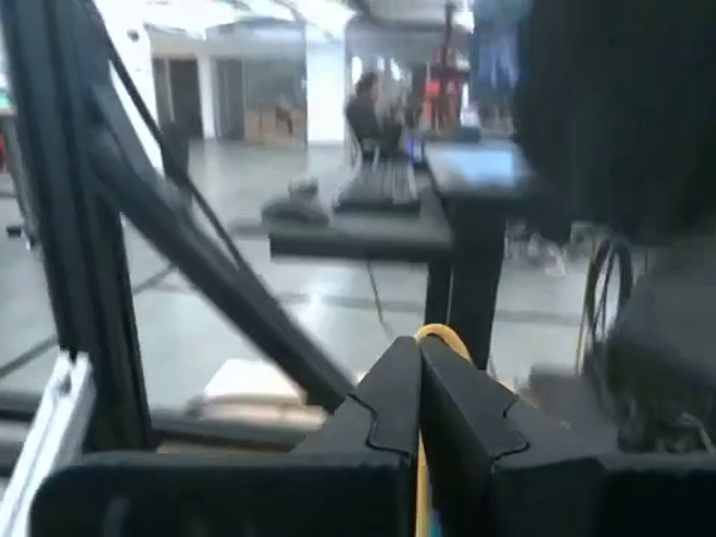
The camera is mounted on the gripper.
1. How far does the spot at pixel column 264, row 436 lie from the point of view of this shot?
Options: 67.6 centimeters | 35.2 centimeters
35.2 centimeters
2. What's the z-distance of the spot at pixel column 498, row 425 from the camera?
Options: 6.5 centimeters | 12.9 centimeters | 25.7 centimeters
6.5 centimeters
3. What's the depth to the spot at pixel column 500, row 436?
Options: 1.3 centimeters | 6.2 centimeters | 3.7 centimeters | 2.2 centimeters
6.2 centimeters
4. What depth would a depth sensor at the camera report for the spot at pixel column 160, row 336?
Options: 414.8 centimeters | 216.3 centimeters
216.3 centimeters
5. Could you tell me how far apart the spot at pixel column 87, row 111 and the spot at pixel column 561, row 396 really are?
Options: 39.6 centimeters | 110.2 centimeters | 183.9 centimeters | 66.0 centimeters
39.6 centimeters
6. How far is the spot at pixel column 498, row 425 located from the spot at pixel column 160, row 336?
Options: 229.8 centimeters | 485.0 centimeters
229.8 centimeters
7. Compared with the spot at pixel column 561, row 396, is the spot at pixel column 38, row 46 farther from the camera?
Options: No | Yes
No
